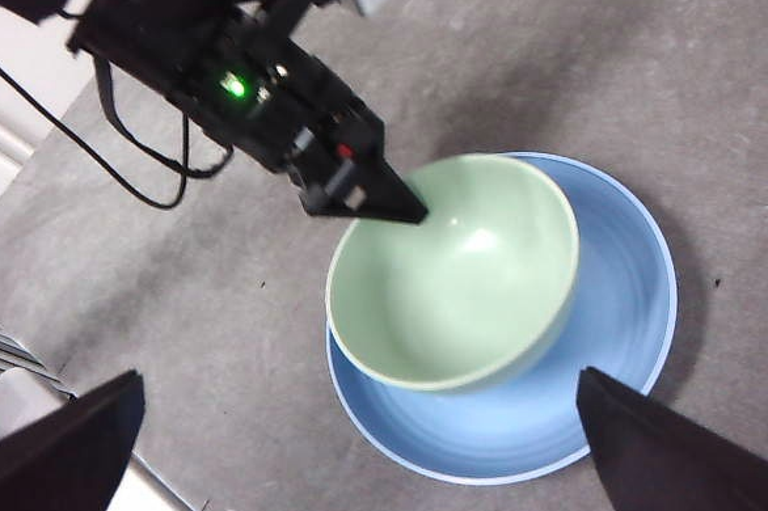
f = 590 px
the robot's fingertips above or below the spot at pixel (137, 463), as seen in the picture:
above
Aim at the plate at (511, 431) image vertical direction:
down
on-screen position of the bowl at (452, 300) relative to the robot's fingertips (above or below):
above
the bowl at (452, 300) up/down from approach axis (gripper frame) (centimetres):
down: 8.6
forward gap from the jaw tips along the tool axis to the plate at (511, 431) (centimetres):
14.9
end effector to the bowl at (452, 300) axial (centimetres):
21.2
